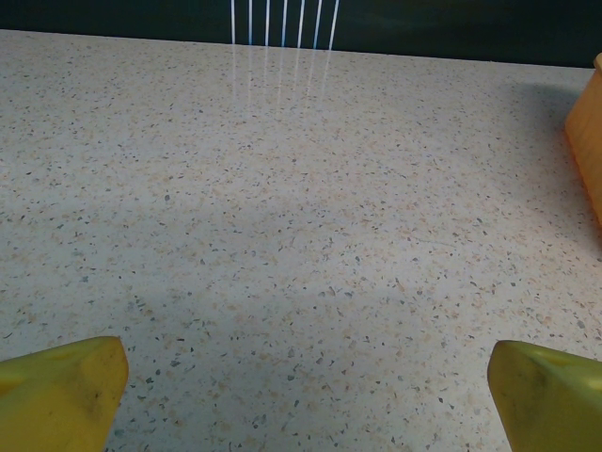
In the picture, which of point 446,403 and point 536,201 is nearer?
point 446,403

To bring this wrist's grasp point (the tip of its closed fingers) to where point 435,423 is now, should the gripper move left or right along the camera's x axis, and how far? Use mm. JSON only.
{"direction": "right", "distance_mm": 58}

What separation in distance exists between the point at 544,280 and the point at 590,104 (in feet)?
0.603

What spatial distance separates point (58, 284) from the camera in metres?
0.185

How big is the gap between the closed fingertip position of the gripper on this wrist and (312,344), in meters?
0.089

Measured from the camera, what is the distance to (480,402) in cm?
16.9

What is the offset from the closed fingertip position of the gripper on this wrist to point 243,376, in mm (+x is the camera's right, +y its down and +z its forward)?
(-27, 34, 72)

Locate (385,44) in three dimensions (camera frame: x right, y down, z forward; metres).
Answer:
(0.099, -0.212, 0.428)

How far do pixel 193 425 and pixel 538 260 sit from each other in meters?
0.222

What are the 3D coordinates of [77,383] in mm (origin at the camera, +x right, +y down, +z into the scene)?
(-47, 33, 76)

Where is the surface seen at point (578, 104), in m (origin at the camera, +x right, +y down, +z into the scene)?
(0.251, -0.109, 0.327)

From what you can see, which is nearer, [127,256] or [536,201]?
[127,256]

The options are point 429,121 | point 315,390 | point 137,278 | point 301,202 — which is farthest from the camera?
point 429,121

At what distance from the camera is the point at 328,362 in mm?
174

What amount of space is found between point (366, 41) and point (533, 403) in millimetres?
429

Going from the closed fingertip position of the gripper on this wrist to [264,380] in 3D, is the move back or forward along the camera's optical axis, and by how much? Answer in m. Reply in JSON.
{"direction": "forward", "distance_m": 0.072}

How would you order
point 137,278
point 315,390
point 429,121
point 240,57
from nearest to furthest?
1. point 315,390
2. point 137,278
3. point 429,121
4. point 240,57

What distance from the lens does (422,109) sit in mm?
348

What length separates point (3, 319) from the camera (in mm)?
170

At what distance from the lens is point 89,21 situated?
1.228 ft

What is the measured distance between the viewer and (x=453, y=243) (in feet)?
0.771

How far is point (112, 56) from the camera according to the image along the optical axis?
1.159ft

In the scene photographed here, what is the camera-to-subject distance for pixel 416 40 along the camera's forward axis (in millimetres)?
428

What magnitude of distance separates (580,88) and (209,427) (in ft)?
1.689

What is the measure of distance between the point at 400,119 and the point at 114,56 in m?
0.281

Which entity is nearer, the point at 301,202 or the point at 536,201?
the point at 301,202

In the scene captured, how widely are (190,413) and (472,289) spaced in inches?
6.42
